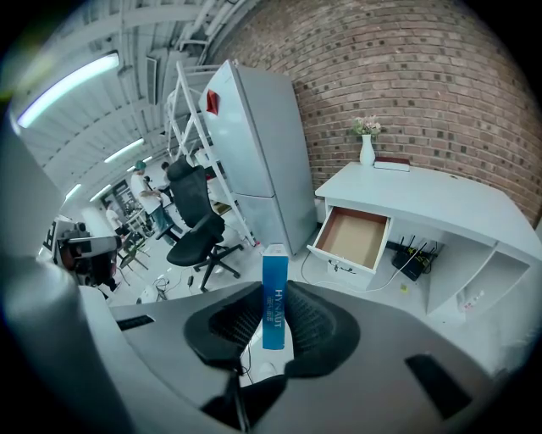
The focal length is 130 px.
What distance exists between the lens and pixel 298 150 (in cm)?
97.0

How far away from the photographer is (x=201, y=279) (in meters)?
1.312

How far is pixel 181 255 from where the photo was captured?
3.142 feet

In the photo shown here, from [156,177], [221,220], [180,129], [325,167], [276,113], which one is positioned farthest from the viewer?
[156,177]

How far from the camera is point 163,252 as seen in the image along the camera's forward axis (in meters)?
2.047

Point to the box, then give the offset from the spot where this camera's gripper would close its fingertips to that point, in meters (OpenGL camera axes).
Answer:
[275,289], offset (0.009, -0.010, 0.004)

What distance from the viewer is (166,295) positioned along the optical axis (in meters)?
1.178

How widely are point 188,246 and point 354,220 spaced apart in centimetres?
132.6

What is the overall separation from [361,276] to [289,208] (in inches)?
28.89

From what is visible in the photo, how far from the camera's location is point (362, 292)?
780mm

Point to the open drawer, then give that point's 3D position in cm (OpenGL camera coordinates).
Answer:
[351,238], at (42.5, -11.8, -63.2)

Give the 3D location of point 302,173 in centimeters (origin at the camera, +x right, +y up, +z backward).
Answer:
(25.4, 38.2, -107.8)

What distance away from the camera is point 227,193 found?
1.230 metres

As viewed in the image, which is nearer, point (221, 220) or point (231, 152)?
point (231, 152)

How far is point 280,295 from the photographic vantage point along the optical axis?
0.337 feet

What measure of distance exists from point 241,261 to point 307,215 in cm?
90.1

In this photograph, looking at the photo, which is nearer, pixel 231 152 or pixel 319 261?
pixel 231 152

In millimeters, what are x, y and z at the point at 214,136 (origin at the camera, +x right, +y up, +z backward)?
(-479, 657, -890)

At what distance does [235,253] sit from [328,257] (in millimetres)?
1269
